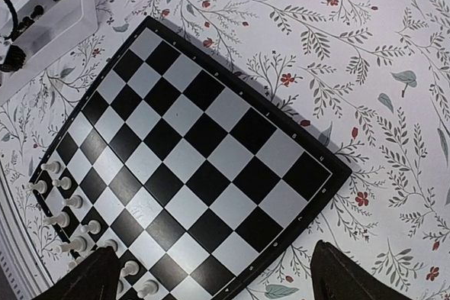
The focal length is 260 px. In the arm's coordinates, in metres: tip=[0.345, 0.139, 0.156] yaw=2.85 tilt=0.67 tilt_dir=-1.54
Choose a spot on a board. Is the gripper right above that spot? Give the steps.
Board: pixel (194, 174)
Where the gripper would land: (250, 215)
Offset right in the image ≈ -0.050 m
Offset up in the image ≈ 0.038 m
Image right, in the arm's axes = (cos(yaw), sin(yaw)) = (cos(2.85), sin(2.85)) = (-0.958, 0.287)
Image up, in the arm's axes = (-sin(yaw), cos(yaw)) = (-0.287, -0.958)
Move = offset right × image right + offset up × image up = -0.050 × (-0.958, 0.287) + 0.038 × (-0.287, -0.958) = (0.037, -0.051) m
Goal = tip + move = (0.345, 0.139) + (0.037, -0.051) = (0.382, 0.088) m
Distance to move = √(0.037² + (-0.051)²) = 0.063 m
Lined up (within 0.02 m)? 0.063 ≥ 0.02, so no
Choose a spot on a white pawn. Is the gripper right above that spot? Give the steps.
White pawn: pixel (150, 286)
Where the gripper would land: (250, 215)
Offset right in the image ≈ -0.099 m
Offset up in the image ≈ -0.078 m
Image right, in the arm's axes = (cos(yaw), sin(yaw)) = (cos(2.85), sin(2.85)) = (-0.958, 0.287)
Image up, in the arm's axes = (-sin(yaw), cos(yaw)) = (-0.287, -0.958)
Move = offset right × image right + offset up × image up = -0.099 × (-0.958, 0.287) + (-0.078) × (-0.287, -0.958) = (0.117, 0.046) m
Goal = tip + move = (0.345, 0.139) + (0.117, 0.046) = (0.462, 0.185) m
Distance to move = √(0.117² + 0.046²) = 0.126 m
Lined up (within 0.02 m)? 0.126 ≥ 0.02, so no
